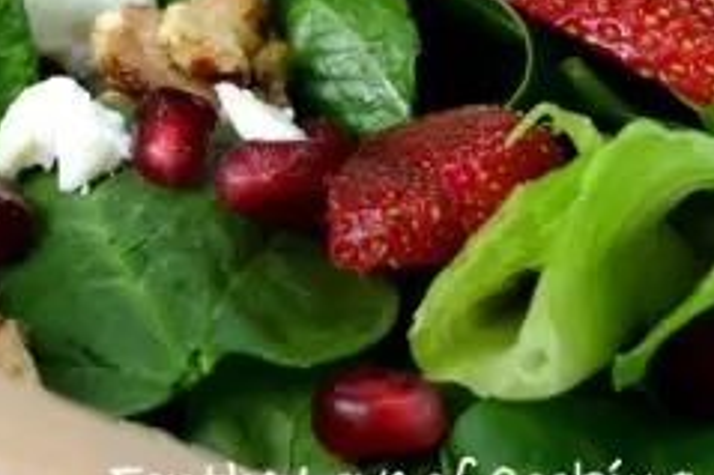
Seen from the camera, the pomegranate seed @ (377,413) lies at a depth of 26.7 cm.
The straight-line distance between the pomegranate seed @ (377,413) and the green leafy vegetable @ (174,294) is 2.3 cm.
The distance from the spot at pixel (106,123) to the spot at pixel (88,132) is 0.3 cm.
